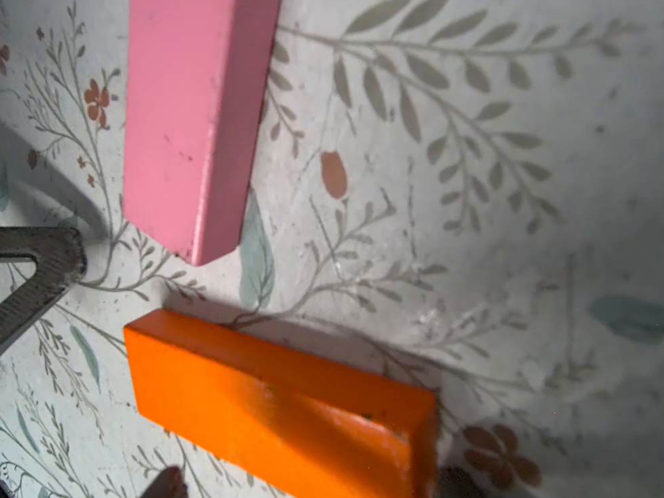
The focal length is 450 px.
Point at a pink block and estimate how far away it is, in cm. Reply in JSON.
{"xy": [203, 7], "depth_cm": 8.6}
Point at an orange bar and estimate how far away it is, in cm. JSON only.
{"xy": [324, 428], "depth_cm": 9.6}
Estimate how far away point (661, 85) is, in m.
0.063
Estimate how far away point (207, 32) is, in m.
0.087
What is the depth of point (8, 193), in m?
0.184
